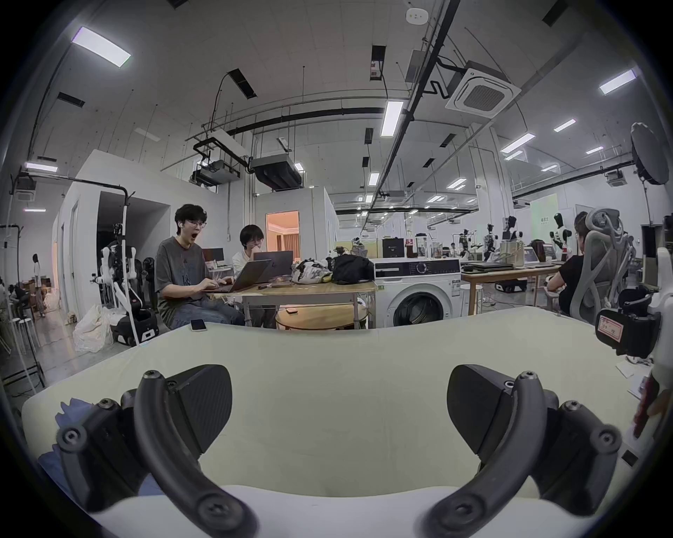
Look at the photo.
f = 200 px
Prompt: How far into the scene is pixel (268, 227), counting from the camera?
Response: 6.23 m.

Prompt: Pixel (319, 146) nearer to the lens than pixel (191, 249)?
Response: No.

Prompt: Could you work out the distance between pixel (191, 249) and pixel (326, 327)?
Response: 1.15 m.

Prompt: Camera-to-pixel (326, 327) range?
Response: 1.28 m.

Prompt: How far off is pixel (177, 336) from whoever took this picture?
Response: 0.70 m.

Prompt: Tell me: pixel (178, 296) or pixel (417, 141), which is nearer the camera?
Response: Pixel (178, 296).

Prompt: How far is pixel (417, 141) away from pixel (178, 296)?
Response: 8.28 m.

